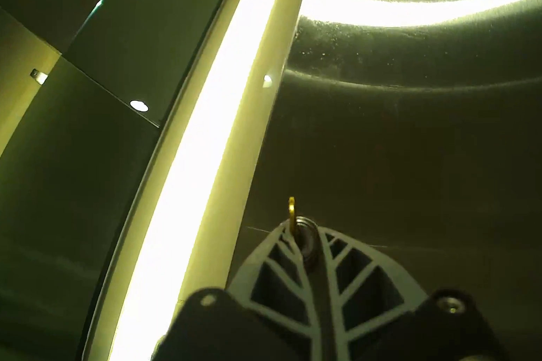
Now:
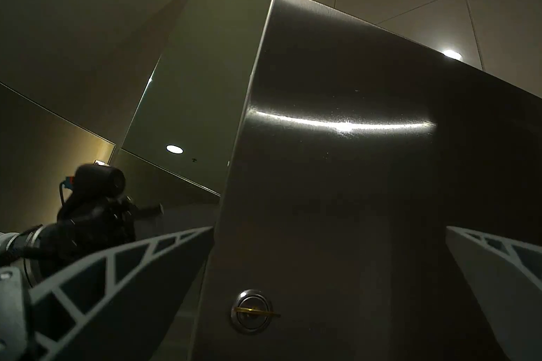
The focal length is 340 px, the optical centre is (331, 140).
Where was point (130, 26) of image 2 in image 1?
out of view
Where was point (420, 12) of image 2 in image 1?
out of view
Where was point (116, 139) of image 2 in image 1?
[66, 52]
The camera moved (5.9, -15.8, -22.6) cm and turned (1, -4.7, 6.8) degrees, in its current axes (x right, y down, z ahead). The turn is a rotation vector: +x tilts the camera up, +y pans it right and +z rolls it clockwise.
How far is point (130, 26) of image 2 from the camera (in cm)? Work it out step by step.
Same point in image 1: out of view, so can't triangulate
Depth ~ 181.4 cm
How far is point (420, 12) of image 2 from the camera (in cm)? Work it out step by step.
Same point in image 1: out of view, so can't triangulate
Depth ~ 65.7 cm
